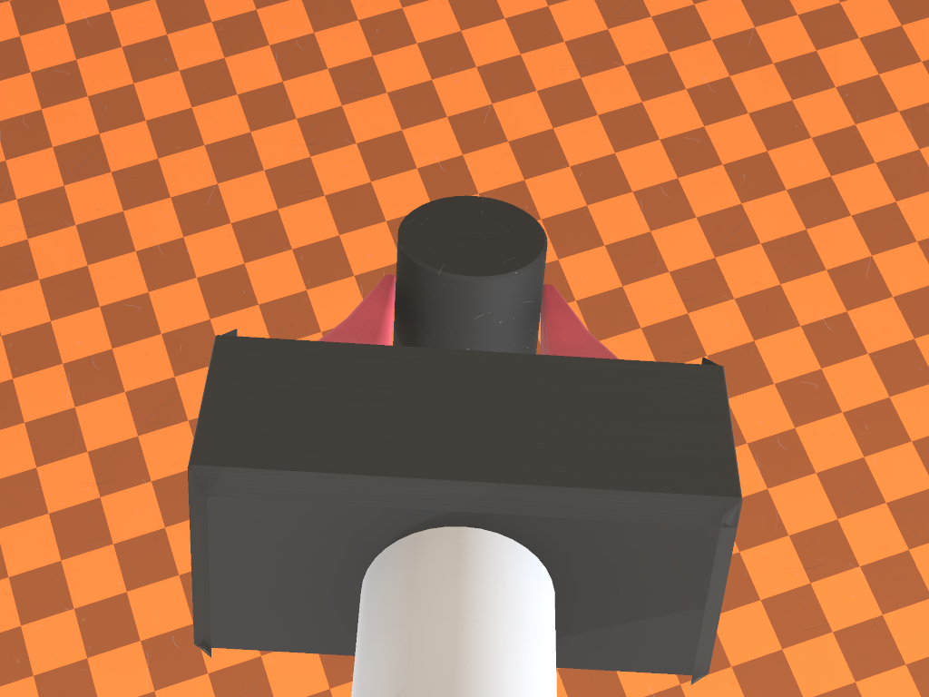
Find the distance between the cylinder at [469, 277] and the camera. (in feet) Roughly 1.7 feet from the viewpoint.
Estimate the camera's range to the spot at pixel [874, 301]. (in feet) 5.4 feet, roughly.
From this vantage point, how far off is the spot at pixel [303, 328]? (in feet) About 5.3 feet.
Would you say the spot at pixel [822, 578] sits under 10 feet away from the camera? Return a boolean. true
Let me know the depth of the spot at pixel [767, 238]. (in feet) About 5.5 feet.
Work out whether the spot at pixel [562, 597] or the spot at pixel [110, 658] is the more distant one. Looks like the spot at pixel [110, 658].
